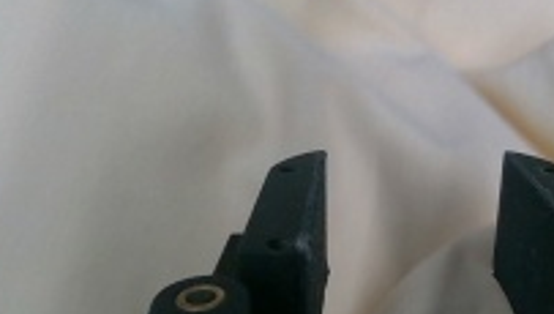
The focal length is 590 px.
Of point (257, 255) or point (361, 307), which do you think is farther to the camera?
point (361, 307)

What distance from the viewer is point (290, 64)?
167mm

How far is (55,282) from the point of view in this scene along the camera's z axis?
160 millimetres

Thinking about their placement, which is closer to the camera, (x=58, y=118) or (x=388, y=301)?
(x=388, y=301)

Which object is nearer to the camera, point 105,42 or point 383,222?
point 383,222

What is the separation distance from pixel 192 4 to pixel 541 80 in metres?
0.102

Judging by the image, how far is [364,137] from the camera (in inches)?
6.30

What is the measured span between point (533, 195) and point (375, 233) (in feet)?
0.207

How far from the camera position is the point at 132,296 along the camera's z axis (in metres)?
0.157

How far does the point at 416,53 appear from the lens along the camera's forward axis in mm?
165

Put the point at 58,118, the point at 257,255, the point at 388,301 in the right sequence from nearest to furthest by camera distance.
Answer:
1. the point at 257,255
2. the point at 388,301
3. the point at 58,118

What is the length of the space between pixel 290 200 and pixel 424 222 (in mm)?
70

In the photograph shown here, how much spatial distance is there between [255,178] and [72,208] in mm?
48

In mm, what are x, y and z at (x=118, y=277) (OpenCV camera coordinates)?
(-40, 31, 158)

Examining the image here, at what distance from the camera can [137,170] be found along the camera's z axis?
164 millimetres

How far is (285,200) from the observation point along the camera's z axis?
0.094 meters

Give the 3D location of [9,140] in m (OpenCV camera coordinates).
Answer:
(-0.070, -0.004, 0.170)

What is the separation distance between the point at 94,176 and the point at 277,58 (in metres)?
0.058

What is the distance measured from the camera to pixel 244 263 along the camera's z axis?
0.267ft

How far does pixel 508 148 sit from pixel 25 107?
0.132 meters

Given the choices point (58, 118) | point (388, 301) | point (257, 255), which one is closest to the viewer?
point (257, 255)

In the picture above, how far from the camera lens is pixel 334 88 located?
6.47 inches

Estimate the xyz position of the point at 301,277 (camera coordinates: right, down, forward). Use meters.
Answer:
(0.004, 0.016, 0.081)
